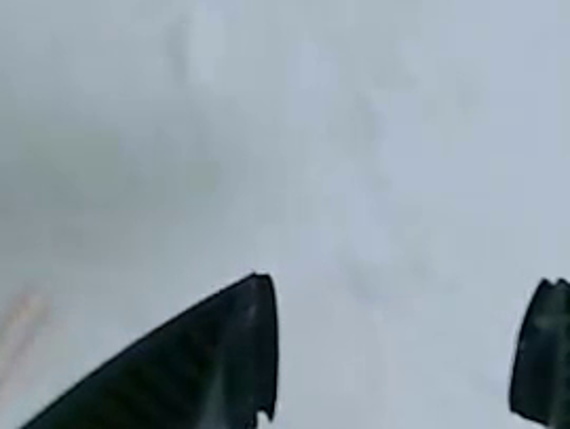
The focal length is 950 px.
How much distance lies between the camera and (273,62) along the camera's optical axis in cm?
20.3

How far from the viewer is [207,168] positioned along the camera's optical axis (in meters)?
0.206

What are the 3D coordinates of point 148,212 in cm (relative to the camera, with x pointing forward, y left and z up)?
(20.8, 2.9, 0.0)

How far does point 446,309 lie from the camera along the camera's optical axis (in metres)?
0.205

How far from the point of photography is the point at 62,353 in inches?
8.35

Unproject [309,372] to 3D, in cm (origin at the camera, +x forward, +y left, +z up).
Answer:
(20.8, -0.5, -3.4)

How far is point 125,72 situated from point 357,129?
5.1cm

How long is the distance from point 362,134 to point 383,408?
0.060 metres

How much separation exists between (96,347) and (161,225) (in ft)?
0.100

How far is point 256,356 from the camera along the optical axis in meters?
0.130

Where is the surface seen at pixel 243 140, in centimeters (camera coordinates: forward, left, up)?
(20.5, 0.9, 1.6)

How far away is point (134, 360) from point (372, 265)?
0.095 meters

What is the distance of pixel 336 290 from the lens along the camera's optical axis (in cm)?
20.6

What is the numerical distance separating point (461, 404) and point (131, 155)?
3.52 inches

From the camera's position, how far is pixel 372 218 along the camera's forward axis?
0.670ft

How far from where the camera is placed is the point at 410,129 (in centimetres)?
20.2

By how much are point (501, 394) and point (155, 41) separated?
4.19 inches

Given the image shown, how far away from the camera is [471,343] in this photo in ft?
0.672
